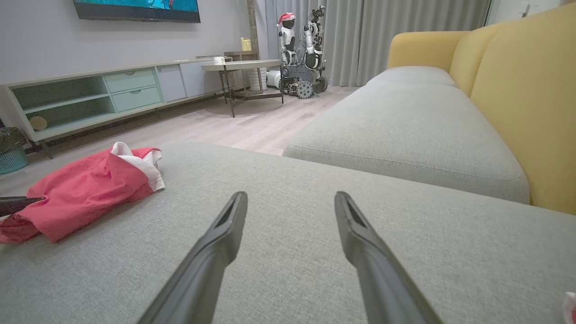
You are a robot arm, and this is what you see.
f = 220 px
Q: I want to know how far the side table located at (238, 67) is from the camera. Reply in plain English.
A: Roughly 1.93 m from the viewpoint.
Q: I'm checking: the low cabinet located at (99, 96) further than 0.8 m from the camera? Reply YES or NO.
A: YES.
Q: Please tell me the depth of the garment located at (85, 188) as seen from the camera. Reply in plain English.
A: About 0.31 m from the camera.
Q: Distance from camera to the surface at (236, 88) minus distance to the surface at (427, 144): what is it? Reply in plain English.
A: It's 2.47 m farther away.
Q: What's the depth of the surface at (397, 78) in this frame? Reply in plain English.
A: Looks like 1.47 m.
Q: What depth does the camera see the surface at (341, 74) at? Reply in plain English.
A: About 3.38 m.
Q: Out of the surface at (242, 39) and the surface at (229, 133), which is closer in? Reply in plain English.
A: The surface at (229, 133) sits closer.
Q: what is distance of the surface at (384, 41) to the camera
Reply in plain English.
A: Somewhere near 2.95 m.
